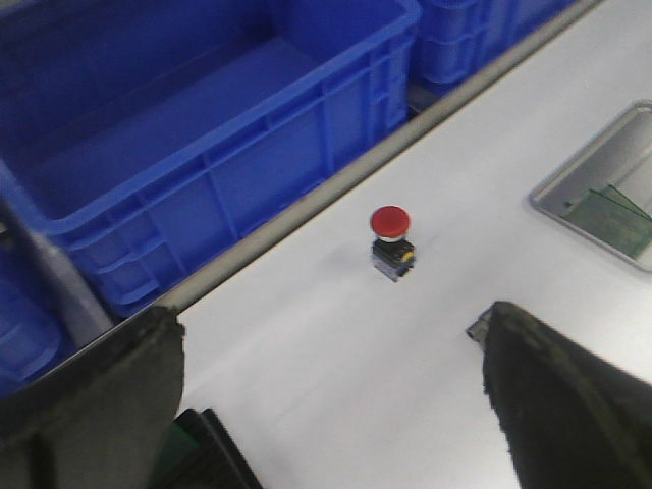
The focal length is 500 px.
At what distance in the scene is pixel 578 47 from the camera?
0.726 meters

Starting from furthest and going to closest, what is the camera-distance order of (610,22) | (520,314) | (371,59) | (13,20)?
(610,22) > (13,20) > (371,59) > (520,314)

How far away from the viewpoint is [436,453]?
402 mm

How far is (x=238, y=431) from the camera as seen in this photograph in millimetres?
436

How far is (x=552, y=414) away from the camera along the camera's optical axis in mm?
83

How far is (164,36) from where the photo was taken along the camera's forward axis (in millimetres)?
666

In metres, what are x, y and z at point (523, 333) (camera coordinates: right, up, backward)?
(0.036, -0.021, -0.093)

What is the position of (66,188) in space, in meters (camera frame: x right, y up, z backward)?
(-0.311, 0.039, -0.601)

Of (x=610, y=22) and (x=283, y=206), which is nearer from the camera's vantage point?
(x=283, y=206)

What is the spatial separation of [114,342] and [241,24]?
723mm

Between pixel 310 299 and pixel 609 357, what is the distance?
27.5 centimetres

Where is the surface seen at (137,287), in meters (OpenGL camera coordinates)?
(-0.183, -0.063, -0.484)

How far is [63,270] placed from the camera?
1.698ft

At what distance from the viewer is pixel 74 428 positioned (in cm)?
7.2

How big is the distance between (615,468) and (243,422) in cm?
41.4

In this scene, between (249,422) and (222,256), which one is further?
(222,256)

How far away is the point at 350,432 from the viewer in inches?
16.61

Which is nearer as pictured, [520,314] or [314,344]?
[520,314]

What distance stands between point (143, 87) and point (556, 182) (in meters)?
0.542

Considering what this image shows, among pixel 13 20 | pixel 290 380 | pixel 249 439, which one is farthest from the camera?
pixel 13 20

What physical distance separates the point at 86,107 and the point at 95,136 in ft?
0.133

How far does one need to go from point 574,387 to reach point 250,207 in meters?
0.463

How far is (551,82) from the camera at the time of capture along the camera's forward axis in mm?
686
